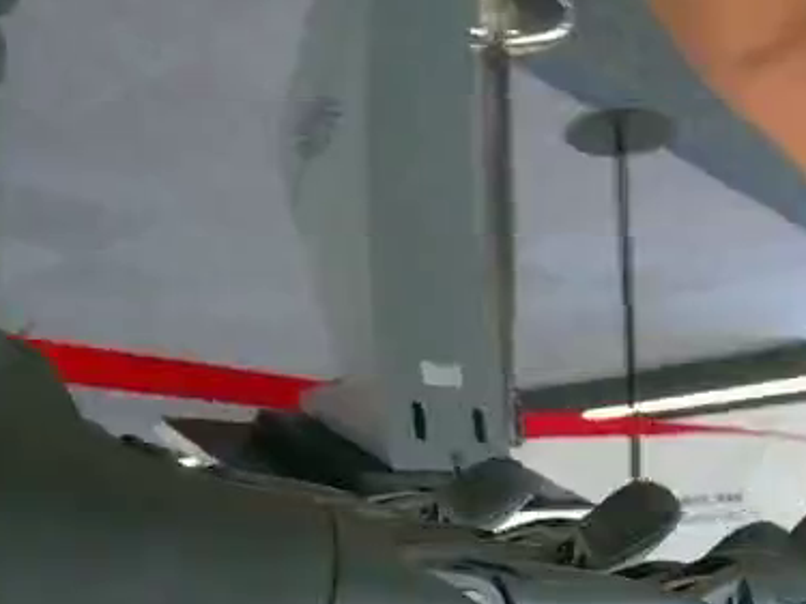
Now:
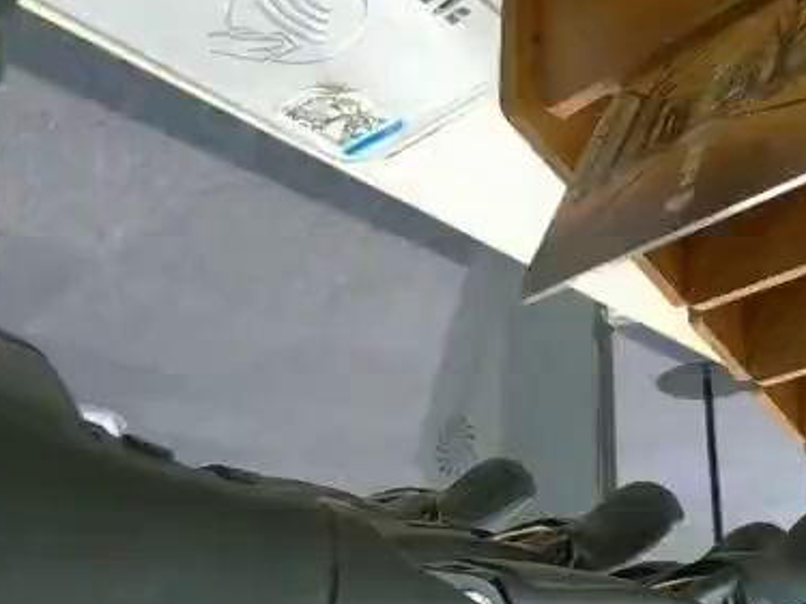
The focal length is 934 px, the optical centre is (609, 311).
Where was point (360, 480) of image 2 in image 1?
[263, 253]
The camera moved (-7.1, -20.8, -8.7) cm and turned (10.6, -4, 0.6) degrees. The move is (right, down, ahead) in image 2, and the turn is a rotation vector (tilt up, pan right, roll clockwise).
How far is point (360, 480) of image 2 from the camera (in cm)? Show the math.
Same point in image 1: (263, 253)
Lens distortion: small
Corrected for the turn = (263, 253) rotated by (-10.6, 4, -0.6) degrees = (334, 429)
Shift in y = 429 - 480 = -51 px
Pixels from centre = 429 - 311 = 118 px
Depth = (focal length * move down - pixels from centre * move ahead) / shift = (934 * (-20.8) - 118 * (-8.7)) / (-51) = (-19427.2 - (-1026.6)) / (-51) = -18400.6 / (-51) = 360.8 cm
